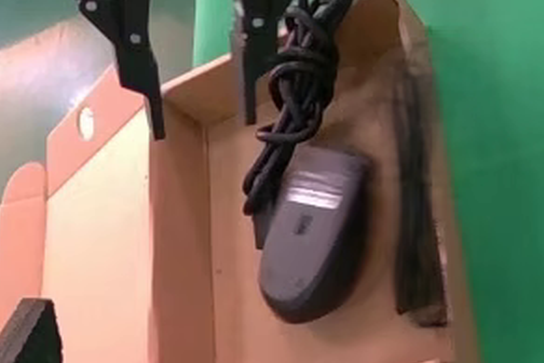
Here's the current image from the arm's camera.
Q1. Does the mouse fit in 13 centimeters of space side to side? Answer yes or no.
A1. Yes.

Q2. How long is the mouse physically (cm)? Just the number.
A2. 10.1

